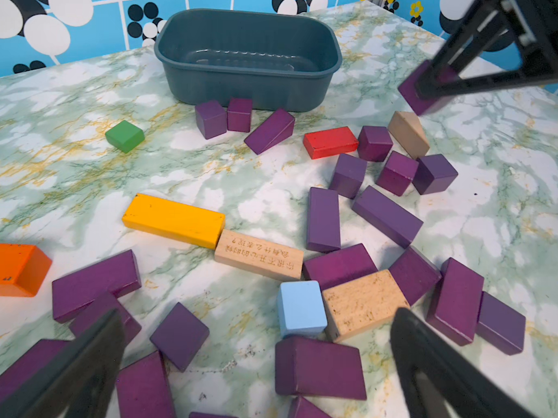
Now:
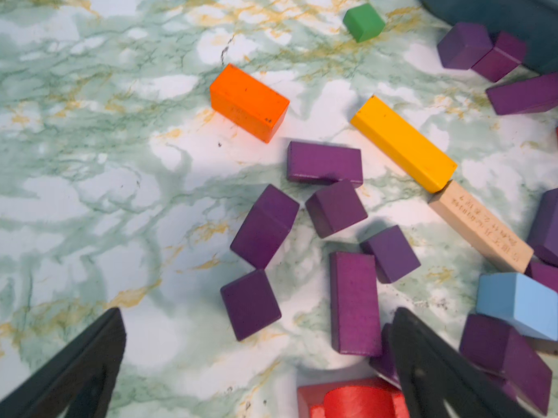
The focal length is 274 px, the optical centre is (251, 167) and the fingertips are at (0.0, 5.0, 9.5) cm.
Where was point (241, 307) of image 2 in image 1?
out of view
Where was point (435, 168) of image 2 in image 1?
[205, 228]
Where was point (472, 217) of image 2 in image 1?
[246, 253]
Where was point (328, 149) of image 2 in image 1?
[96, 267]
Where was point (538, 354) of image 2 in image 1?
[337, 343]
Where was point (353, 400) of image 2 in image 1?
out of view
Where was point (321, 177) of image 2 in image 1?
[91, 299]
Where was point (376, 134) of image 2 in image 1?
[146, 226]
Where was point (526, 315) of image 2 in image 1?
[296, 319]
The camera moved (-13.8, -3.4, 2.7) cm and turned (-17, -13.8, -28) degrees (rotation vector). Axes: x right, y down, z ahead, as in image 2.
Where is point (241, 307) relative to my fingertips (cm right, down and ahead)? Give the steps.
In image 1: out of view, so can't triangulate
Estimated depth ≈ 16.3 cm
Right of the camera ≈ -0.6 cm
Down from the camera ≈ 7.8 cm
From the fingertips = (right, down, depth) - fingertips = (-0.6, 7.8, 16.3) - (0.0, 5.0, 9.5) = (-0.6, 2.8, 6.8) cm
Would closing now pinch that exact spot? no
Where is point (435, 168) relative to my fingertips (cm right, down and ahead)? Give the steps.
In image 1: (205, 228)
Lens distortion: small
Without the rotation = (205, 228) rotated by (17, 13.8, 28) degrees = (266, 136)
Parallax in x = 266 - 435 = -169 px
Pixels from centre = 266 - 251 = 15 px
Depth = (focal length · move right - pixels from centre · move ahead) / parallax = (274 · (-13.8) - 15 · 2.7) / (-169) = (-3781.2 - 40.5) / (-169) = -3821.7 / (-169) = 22.6 cm
Right of the camera = (x - centre x) · depth / focal length = (435 - 251) · 22.6 / 274 = 15.2 cm
Down from the camera = (y - centre y) · depth / focal length = (168 - 167) · 22.6 / 274 = 0.1 cm
From the fingertips = (right, down, depth) - fingertips = (15.2, 0.1, 22.6) - (0.0, 5.0, 9.5) = (15.2, -4.9, 13.1) cm
Would closing now pinch that exact spot? no
